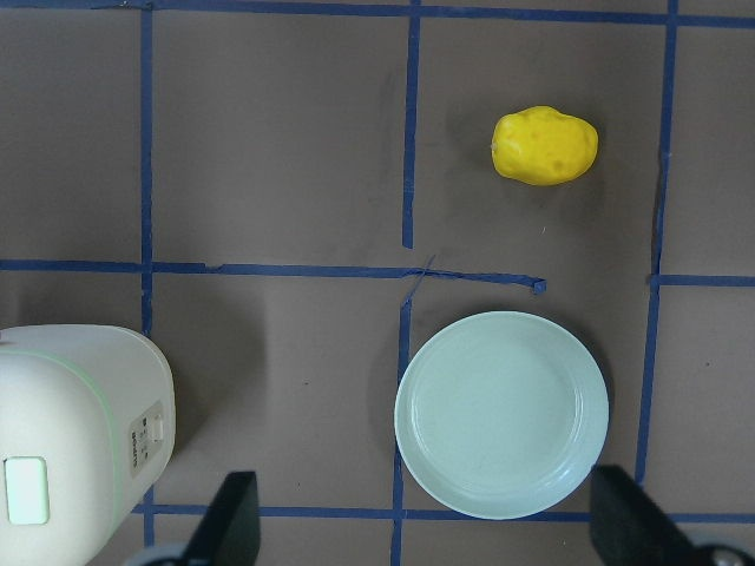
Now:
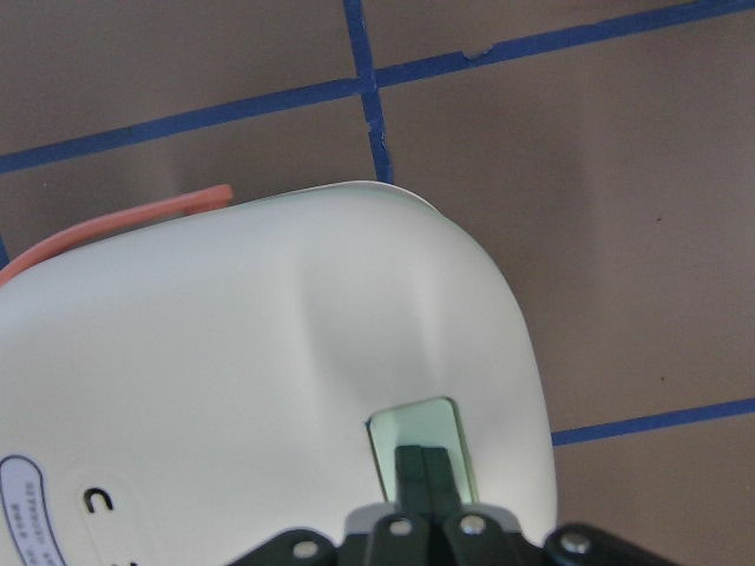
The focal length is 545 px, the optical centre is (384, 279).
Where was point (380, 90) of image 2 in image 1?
[153, 273]
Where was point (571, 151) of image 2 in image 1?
[259, 333]
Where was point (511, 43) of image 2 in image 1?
[233, 265]
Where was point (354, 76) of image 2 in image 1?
[139, 262]
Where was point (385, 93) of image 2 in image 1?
[155, 276]
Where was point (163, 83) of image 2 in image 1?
[26, 240]
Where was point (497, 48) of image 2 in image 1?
[224, 267]
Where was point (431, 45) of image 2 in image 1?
[187, 256]
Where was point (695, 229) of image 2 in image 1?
[327, 394]
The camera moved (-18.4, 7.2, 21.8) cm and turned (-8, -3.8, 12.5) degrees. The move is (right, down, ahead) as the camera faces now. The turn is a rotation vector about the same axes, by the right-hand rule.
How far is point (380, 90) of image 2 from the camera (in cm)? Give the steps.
In image 1: (153, 273)
Lens distortion: small
Without the rotation = (153, 273) rotated by (8, 3.8, -12.5) degrees = (189, 244)
Disparity in x = 189 − 380 = -191 px
Pixels from centre = 189 − 384 = -195 px
Depth = (focal length × move right − pixels from centre × move ahead) / disparity = (545 × (-18.4) − (-195) × 21.8) / (-191) = (-10028 − (-4251)) / (-191) = -5777 / (-191) = 30.2 cm
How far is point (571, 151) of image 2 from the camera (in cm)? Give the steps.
In image 1: (259, 333)
Lens distortion: small
Without the rotation = (259, 333) rotated by (8, 3.8, -12.5) degrees = (303, 278)
Disparity in x = 303 − 571 = -268 px
Pixels from centre = 303 − 384 = -81 px
Depth = (focal length × move right − pixels from centre × move ahead) / disparity = (545 × (-18.4) − (-81) × 21.8) / (-268) = (-10028 − (-1765.8)) / (-268) = -8262.2 / (-268) = 30.8 cm
